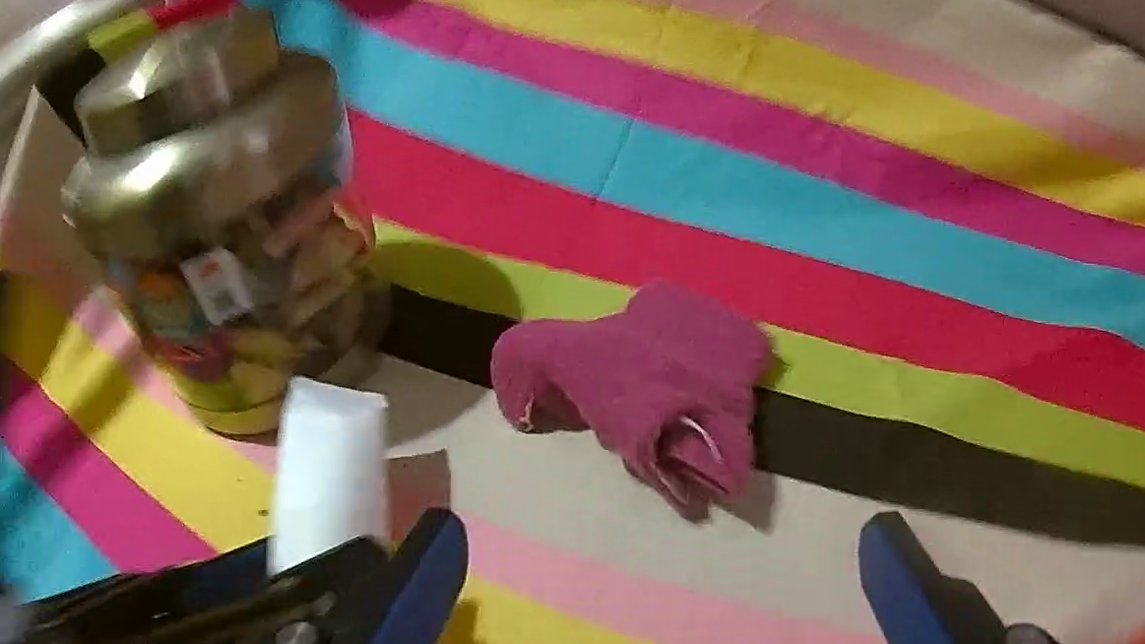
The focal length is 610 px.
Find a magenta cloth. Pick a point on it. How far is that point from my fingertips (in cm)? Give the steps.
Where the fingertips would meet: at (667, 521), depth ≈ 12.9 cm
Magenta cloth: at (664, 374), depth ≈ 23.4 cm
Forward = object depth - fingertip depth = 23.4 - 12.9 = 10.5 cm
Right of the fingertips ≈ -0.1 cm
Down from the fingertips ≈ -2.8 cm
Total distance = √(forward² + right² + down²) = √(10.5² + (-0.1)² + (-2.8)²) = 10.9 cm
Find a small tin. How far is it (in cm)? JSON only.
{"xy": [215, 215], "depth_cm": 16.7}
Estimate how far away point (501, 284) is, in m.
0.323
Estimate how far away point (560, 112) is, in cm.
38.7
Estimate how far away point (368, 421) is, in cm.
18.6
